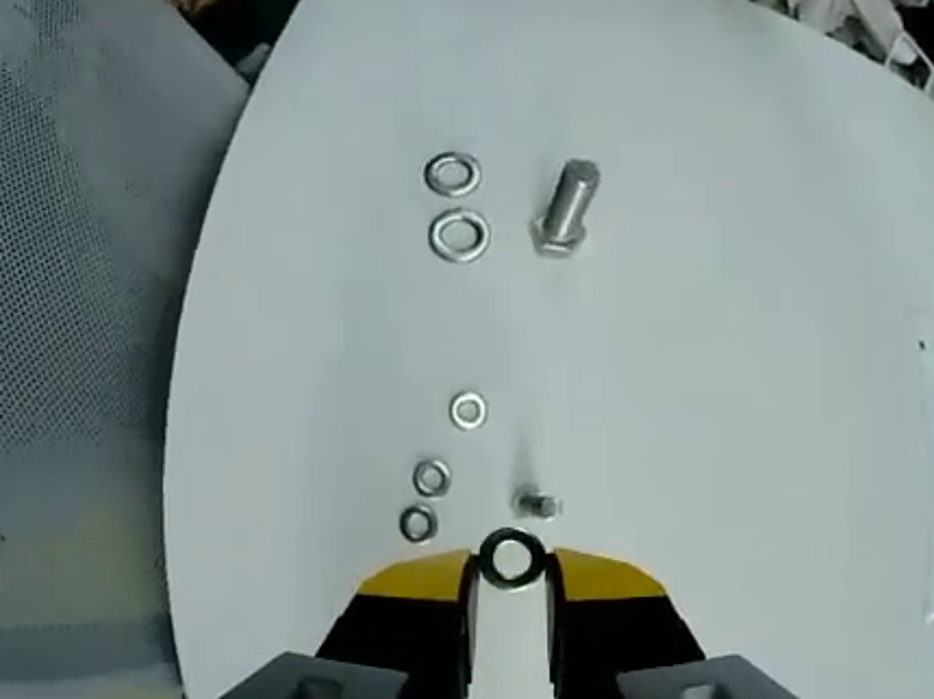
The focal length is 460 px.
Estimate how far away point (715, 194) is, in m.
0.300
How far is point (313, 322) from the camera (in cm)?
24.7
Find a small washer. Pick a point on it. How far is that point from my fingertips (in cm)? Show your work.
Where the fingertips would meet: pixel (532, 537), depth ~ 12.8 cm
Small washer: pixel (450, 174), depth ~ 28.1 cm
Ahead = object depth - fingertip depth = 28.1 - 12.8 = 15.3 cm
Right of the fingertips ~ -4.0 cm
Down from the fingertips ~ -16.9 cm
Total distance = sqrt(ahead**2 + right**2 + down**2) = sqrt(15.3**2 + (-4.0)**2 + (-16.9)**2) = 23.1 cm
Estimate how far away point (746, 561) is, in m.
0.228
